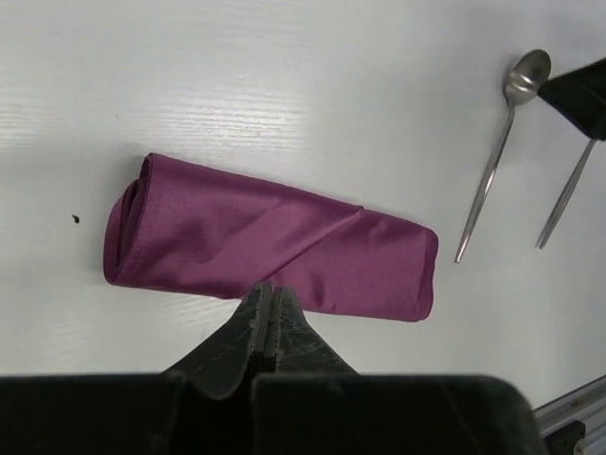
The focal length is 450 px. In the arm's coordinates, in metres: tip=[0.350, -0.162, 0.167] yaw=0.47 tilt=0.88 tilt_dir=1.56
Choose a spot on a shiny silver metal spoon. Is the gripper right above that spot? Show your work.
Shiny silver metal spoon: pixel (524, 78)
Where the gripper would land: (172, 246)
Error right in the image: about 0.335 m
Error up in the image: about 0.132 m
Image right, in the arm's axes = (cos(yaw), sin(yaw)) = (cos(0.47), sin(0.47)) = (0.892, 0.453)
Image up, in the arm's axes = (-sin(yaw), cos(yaw)) = (-0.453, 0.892)
Move = error right * image right + error up * image up = 0.335 * (0.892, 0.453) + 0.132 * (-0.453, 0.892) = (0.239, 0.269) m
Target = tip + move = (0.350, -0.162) + (0.239, 0.269) = (0.589, 0.107) m
Distance to move = sqrt(0.239^2 + 0.269^2) = 0.360 m
Lined up (within 0.02 m)? 0.360 >= 0.02, so no
